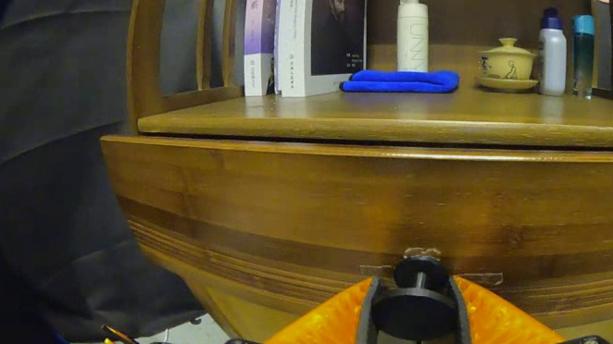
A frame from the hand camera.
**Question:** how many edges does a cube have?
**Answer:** 12 edges

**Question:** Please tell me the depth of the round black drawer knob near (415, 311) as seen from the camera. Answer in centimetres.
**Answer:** 11.3 cm.

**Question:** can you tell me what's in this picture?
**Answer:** a gripper with orange fingers is at the black knob of a wooden drawer, below a shelf holding books, a blue cloth, a lidded cup and some bottles.

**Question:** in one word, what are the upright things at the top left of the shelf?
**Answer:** books

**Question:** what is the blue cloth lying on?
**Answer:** the blue cloth is lying on the wooden shelf above the drawer.

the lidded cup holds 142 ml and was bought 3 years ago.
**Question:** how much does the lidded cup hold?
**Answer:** 142 ml

